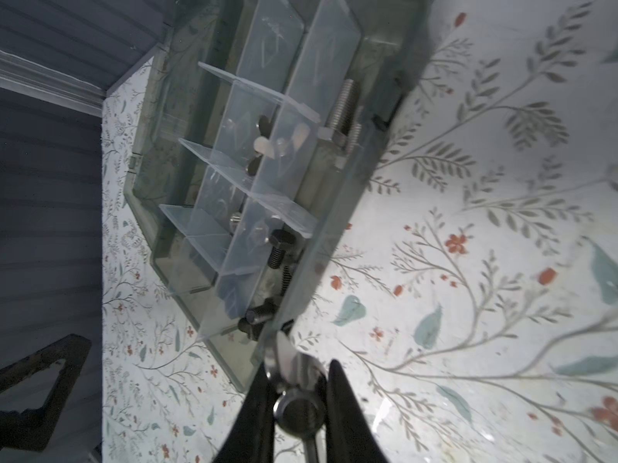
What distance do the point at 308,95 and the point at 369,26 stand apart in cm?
6.6

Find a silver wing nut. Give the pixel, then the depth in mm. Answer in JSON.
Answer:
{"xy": [299, 411], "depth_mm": 71}

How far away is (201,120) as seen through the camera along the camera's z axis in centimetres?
27.8

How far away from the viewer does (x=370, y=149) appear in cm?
18.1

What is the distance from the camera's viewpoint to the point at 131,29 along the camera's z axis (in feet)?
1.376

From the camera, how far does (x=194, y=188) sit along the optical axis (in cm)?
31.7

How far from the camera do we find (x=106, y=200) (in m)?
0.516

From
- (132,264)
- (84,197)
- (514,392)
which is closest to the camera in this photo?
(514,392)

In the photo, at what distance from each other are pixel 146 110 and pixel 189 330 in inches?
12.78

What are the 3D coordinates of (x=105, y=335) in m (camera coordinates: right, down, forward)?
(-0.403, 0.194, 0.507)

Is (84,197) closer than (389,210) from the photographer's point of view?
No

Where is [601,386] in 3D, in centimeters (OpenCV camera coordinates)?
(15.3, 7.6, 14.2)

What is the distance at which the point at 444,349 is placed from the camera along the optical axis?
0.599ft

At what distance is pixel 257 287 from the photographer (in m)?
0.278

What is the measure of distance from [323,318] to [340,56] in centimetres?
20.5

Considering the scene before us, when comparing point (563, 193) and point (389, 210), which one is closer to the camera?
point (563, 193)

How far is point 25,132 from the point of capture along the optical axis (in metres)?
0.492

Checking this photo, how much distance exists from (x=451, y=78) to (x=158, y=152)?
394 millimetres
